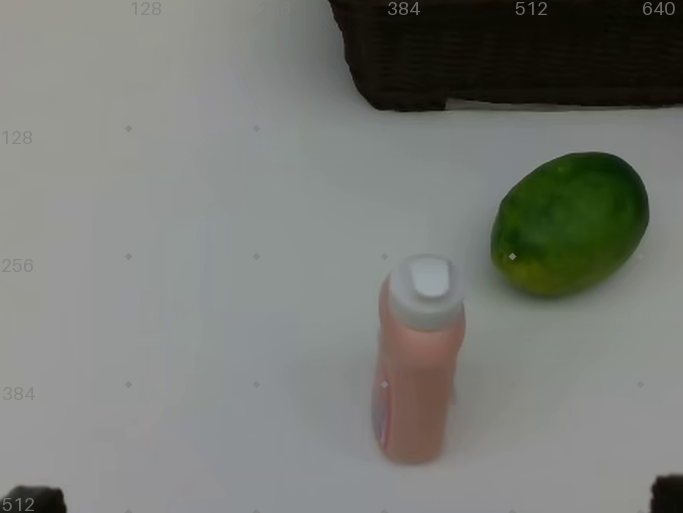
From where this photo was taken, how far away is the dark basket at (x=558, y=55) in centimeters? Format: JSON {"answer_cm": 50.5}
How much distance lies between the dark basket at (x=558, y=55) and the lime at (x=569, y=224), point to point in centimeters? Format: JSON {"answer_cm": 13.5}
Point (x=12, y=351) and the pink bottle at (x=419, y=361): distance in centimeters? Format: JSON {"answer_cm": 21.5}
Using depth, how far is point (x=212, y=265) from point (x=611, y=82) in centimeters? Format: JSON {"answer_cm": 25.6}
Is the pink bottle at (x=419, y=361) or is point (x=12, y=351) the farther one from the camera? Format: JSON {"answer": "point (x=12, y=351)"}
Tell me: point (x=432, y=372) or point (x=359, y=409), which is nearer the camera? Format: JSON {"answer": "point (x=432, y=372)"}
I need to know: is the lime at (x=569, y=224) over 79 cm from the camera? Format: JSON {"answer": false}
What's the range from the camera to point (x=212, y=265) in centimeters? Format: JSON {"answer_cm": 46.8}
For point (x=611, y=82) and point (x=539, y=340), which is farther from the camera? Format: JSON {"answer": "point (x=611, y=82)"}
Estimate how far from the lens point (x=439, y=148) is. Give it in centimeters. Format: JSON {"answer_cm": 53.0}
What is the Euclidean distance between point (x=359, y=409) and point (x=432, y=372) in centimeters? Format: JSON {"answer_cm": 8.9}
